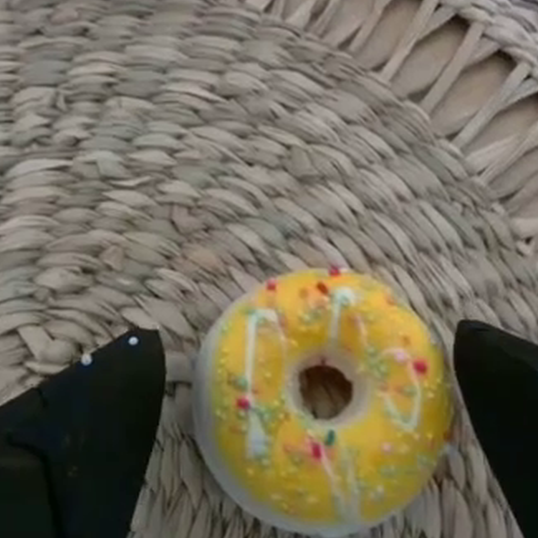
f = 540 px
What vertical jog, in the end effector's frame, puts the fingertips in line with the yellow sprinkled donut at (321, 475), in inches? Positive means down.
Answer:
+0.3
What's the camera depth reading for the yellow sprinkled donut, in inches?
Answer:
3.4
